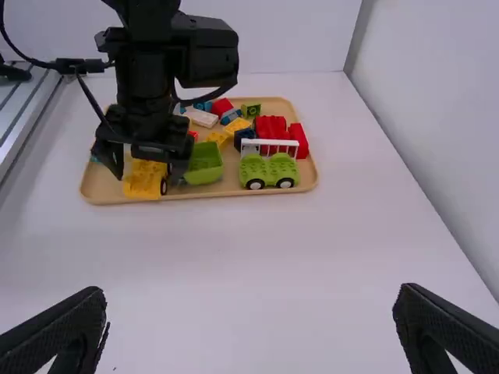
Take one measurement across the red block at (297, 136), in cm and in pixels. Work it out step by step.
Real span ≈ 6.9 cm
Edges: (293, 123), (305, 158)
Span in pixels = sqrt((305 - 293)^2 + (158 - 123)^2) = 37 px
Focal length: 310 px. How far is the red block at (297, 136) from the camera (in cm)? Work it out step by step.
Depth = focal length * real span / span in pixels = 310 * 6.9 / 37 = 57.8 cm
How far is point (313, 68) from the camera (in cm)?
76.5
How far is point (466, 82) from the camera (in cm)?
44.5
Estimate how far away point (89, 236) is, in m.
0.424
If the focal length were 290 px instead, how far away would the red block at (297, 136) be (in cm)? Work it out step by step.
Depth = focal length * real span / span in pixels = 290 * 6.9 / 37 = 54.1 cm
